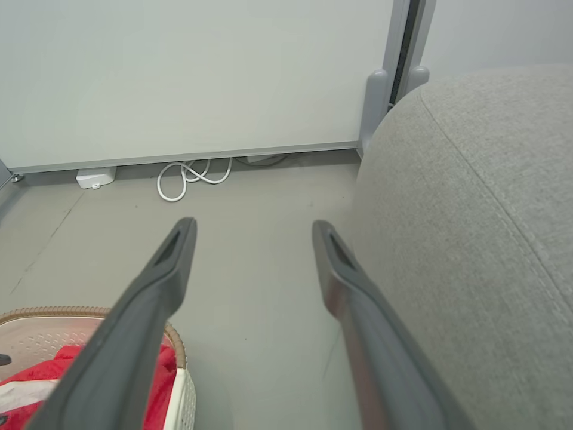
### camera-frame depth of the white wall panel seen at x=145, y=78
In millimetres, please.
572 mm

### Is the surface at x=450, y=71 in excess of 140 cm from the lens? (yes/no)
no

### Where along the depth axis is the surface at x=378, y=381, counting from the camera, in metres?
0.060 m

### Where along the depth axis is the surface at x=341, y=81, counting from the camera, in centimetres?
61.2 cm

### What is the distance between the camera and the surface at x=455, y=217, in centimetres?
21.2 cm

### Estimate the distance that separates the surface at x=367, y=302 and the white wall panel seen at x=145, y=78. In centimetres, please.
66.4 cm

